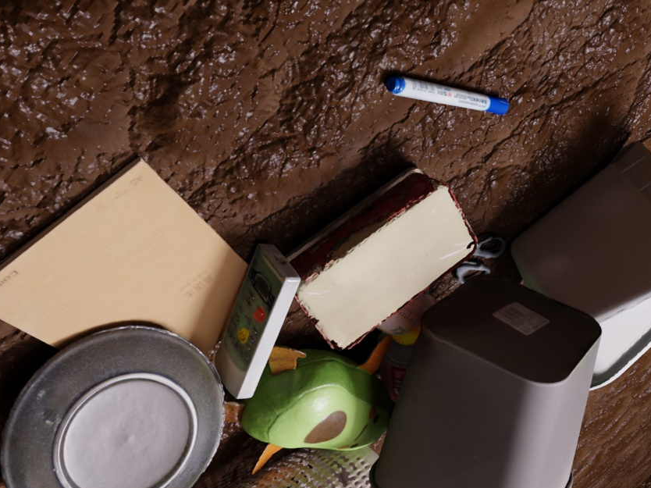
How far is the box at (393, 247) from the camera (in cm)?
64.8
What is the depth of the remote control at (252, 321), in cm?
62.5
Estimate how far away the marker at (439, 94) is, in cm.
62.9
